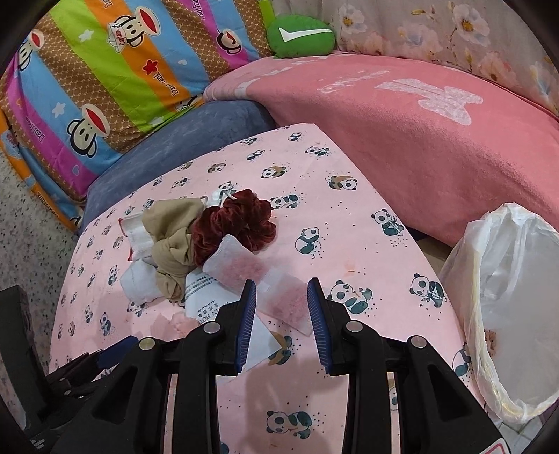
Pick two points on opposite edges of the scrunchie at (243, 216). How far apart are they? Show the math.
Real span ≈ 7.7 cm
Edge pixels: (192, 236), (271, 214)
Span in the image = √((271 - 192)² + (236 - 214)²) = 82 px
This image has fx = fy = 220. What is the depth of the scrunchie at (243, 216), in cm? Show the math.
Depth = focal length · real span / span in the image = 220 · 7.7 / 82 = 20.7 cm
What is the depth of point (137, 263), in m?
0.199
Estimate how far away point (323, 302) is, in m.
0.097
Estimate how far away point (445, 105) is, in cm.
25.2
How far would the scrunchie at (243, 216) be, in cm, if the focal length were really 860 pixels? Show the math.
Depth = focal length · real span / span in the image = 860 · 7.7 / 82 = 80.8 cm
